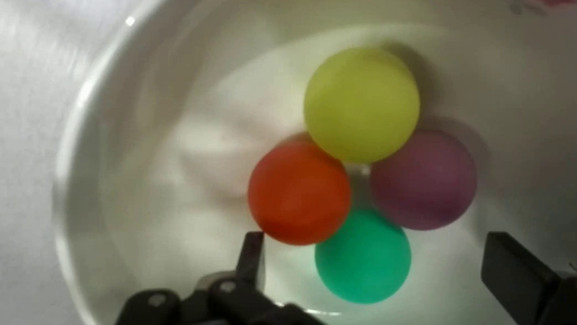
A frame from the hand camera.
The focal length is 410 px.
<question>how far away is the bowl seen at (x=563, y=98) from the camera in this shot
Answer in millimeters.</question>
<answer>About 134 mm</answer>
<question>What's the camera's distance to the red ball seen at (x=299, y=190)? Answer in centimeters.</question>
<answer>About 14.1 cm</answer>
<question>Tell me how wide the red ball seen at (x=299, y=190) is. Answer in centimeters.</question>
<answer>About 3.8 cm</answer>
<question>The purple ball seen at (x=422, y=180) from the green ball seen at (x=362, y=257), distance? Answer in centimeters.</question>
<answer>About 3.7 cm</answer>
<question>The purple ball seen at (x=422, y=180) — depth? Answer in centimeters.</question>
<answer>About 14.8 cm</answer>
